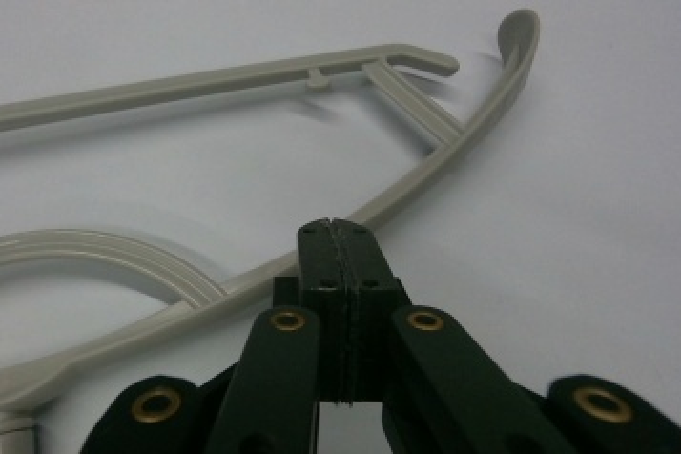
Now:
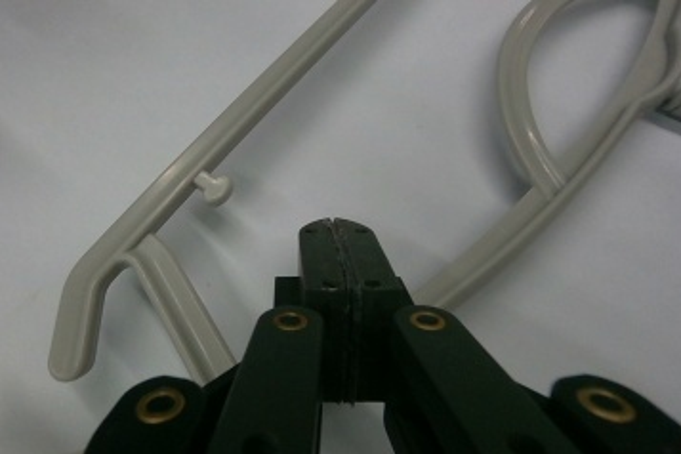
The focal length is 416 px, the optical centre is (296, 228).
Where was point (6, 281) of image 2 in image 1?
out of view
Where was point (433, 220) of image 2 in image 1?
[1, 211]
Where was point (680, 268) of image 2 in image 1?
[188, 203]
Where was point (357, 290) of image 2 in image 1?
on the gripper
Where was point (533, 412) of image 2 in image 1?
on the gripper
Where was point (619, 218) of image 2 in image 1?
[152, 177]
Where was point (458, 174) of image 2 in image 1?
[30, 170]
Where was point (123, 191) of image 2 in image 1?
out of view
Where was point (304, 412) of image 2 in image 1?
on the gripper
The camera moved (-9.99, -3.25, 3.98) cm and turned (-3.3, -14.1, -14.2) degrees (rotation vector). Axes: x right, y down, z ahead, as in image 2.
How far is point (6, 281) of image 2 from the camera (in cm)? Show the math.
Same point in image 1: out of view, so can't triangulate
Depth ≈ 12.5 cm
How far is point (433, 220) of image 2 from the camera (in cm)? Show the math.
Same point in image 1: (1, 211)
Lens distortion: small
Corrected for the turn = (1, 211) rotated by (3.3, 14.1, 14.2) degrees = (146, 139)
Parallax in x = 146 − 433 = -287 px
Pixels from centre = 146 − 296 = -150 px
Depth = (focal length × move right − pixels from centre × move ahead) / parallax = (416 × (-9.99) − (-150) × 3.98) / (-287) = (-4155.84 − (-597)) / (-287) = -3558.84 / (-287) = 12.4 cm
